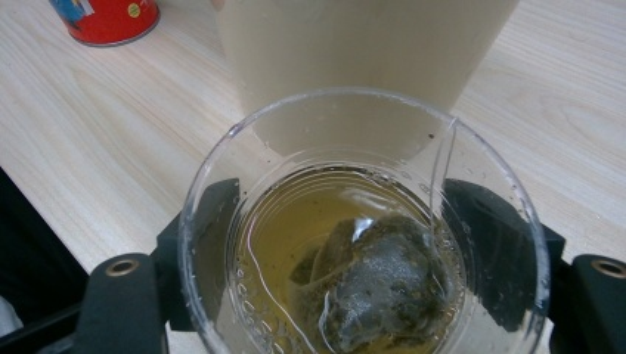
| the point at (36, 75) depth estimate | 22 cm |
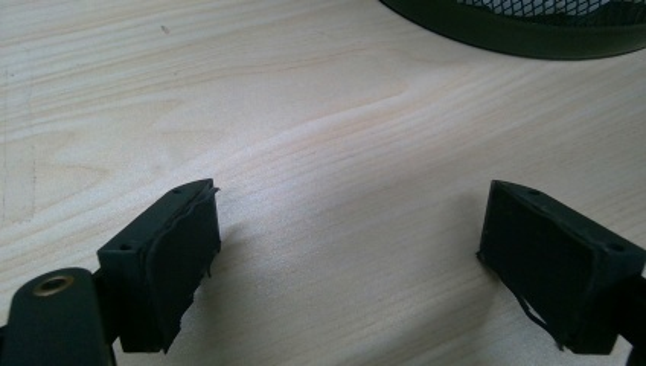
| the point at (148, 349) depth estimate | 6 cm |
